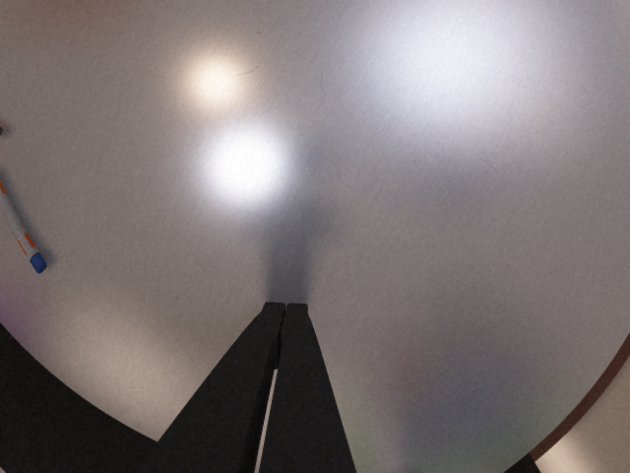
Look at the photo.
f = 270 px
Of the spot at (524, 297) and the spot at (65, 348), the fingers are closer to the spot at (524, 297).
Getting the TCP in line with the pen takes 8 inches to the left and 2 inches up.
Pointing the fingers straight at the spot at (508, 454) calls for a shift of 12 inches to the right and 12 inches down.
